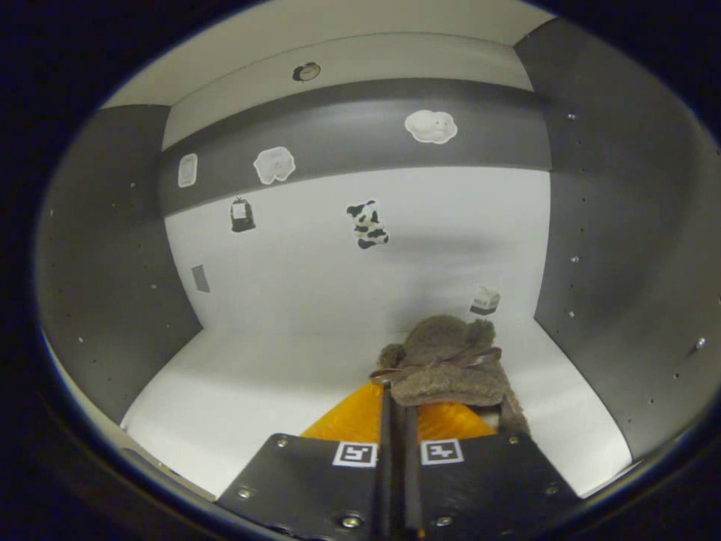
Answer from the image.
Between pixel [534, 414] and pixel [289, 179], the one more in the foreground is pixel [534, 414].
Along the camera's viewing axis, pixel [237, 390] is 212 mm out.
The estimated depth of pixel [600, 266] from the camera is 127 mm.
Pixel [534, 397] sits 145 mm from the camera.
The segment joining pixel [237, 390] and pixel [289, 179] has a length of 260 mm.
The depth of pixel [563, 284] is 186 mm.
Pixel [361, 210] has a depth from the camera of 232 mm.
